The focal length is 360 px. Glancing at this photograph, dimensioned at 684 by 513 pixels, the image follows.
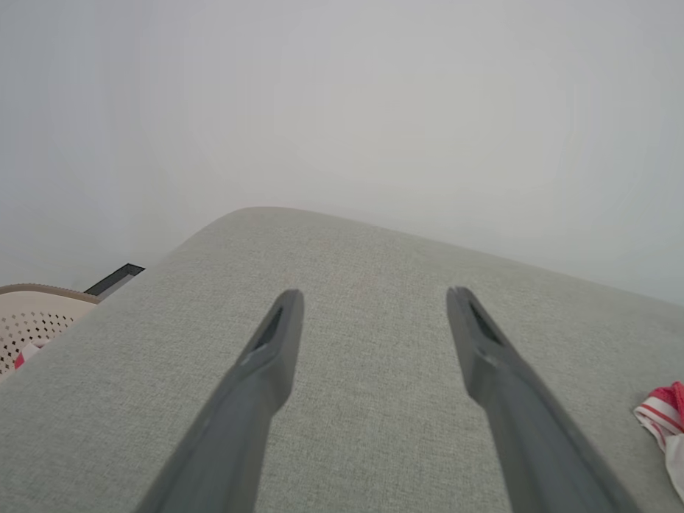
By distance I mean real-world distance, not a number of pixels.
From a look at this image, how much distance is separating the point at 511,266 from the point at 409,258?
13.7 cm

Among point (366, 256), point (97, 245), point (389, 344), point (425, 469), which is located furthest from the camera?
point (97, 245)

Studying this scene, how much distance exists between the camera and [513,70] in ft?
1.652

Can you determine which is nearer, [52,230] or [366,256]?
[366,256]

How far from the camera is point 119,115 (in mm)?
722

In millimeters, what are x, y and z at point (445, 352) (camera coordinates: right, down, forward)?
(86, 80, 299)

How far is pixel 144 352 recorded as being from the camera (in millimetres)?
283

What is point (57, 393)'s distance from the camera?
0.252m

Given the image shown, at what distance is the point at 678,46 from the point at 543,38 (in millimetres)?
184

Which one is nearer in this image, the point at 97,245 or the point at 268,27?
the point at 268,27

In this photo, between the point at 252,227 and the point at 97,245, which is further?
the point at 97,245

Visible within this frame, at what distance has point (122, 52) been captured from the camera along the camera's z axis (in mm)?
656

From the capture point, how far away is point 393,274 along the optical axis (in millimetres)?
400

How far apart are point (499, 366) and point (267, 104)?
2.138ft

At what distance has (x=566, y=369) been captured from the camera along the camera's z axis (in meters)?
0.296

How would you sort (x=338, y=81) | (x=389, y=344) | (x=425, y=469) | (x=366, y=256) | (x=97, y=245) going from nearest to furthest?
(x=425, y=469) → (x=389, y=344) → (x=366, y=256) → (x=338, y=81) → (x=97, y=245)

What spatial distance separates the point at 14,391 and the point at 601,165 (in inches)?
28.75

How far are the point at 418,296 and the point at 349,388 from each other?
0.138 m

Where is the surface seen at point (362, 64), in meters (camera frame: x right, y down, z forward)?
(0.032, -0.303, 0.556)

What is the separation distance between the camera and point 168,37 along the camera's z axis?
618 mm

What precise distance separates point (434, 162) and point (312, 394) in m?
0.467

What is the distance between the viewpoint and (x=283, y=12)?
1.806 feet

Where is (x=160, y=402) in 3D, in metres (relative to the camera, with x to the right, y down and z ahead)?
(-0.117, 0.094, 0.246)
